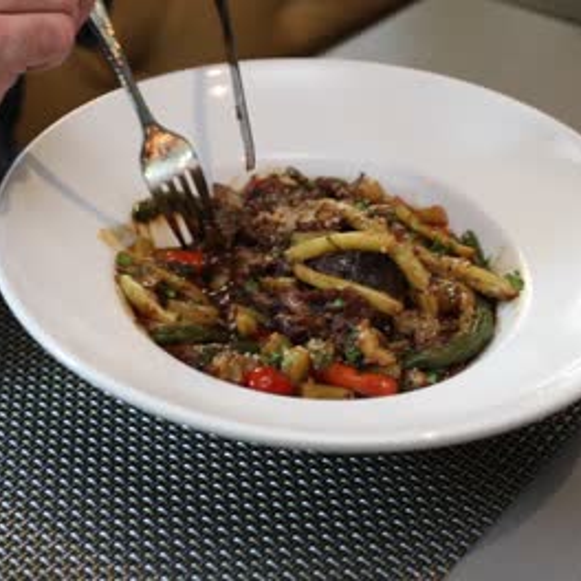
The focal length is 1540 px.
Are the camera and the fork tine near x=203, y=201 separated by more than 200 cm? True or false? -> False.
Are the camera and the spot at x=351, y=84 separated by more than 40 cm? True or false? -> True.
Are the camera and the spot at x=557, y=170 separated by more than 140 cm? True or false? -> False.
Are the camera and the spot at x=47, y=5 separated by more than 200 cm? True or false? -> False.
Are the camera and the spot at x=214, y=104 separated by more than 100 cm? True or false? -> False.
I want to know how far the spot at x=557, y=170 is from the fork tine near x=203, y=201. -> 0.161 m.
